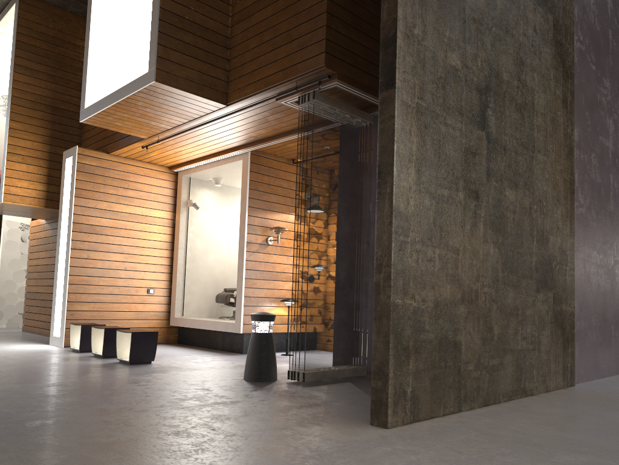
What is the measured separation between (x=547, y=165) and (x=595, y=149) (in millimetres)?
1691

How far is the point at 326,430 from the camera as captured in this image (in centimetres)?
345

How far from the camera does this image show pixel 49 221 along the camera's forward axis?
10.3m

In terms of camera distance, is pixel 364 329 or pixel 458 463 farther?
pixel 364 329

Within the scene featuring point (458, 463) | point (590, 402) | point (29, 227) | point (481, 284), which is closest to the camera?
point (458, 463)

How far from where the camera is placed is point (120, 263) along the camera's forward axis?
8686 mm

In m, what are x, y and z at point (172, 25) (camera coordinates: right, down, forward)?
(-1.49, -2.54, 5.81)

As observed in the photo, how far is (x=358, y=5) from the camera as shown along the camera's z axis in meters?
5.51

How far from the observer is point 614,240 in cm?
715

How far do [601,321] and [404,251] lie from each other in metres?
4.27

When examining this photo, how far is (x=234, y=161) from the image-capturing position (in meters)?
8.23

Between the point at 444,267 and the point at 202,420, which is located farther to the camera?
the point at 444,267

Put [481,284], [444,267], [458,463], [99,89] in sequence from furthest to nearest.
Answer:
[99,89] > [481,284] > [444,267] > [458,463]

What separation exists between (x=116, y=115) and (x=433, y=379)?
5.13 meters

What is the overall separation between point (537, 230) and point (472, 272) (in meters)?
1.35

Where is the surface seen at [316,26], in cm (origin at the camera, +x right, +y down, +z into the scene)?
(7, -228, 525)

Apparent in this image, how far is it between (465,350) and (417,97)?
2.00m

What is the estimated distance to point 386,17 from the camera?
384 centimetres

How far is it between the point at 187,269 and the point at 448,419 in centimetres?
633

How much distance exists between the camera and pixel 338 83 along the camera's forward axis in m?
5.34

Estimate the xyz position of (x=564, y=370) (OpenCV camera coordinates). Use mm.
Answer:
(2711, 1176, 5684)

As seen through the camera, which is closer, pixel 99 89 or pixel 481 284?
pixel 481 284

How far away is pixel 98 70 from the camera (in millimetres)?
7099
